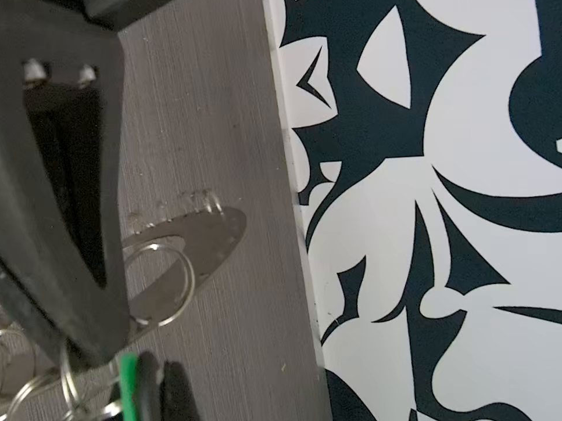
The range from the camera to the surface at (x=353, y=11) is 0.554 metres.
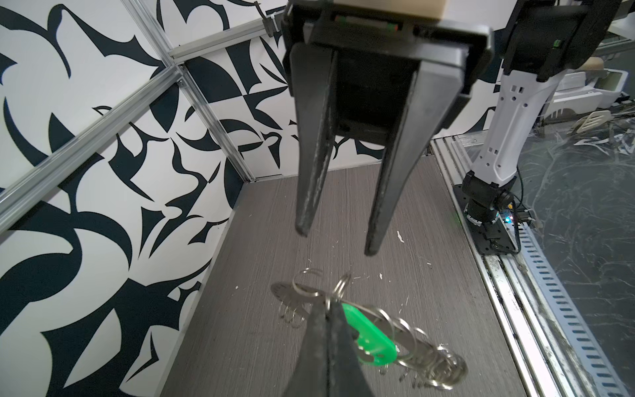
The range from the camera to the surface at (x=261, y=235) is 0.704 metres.
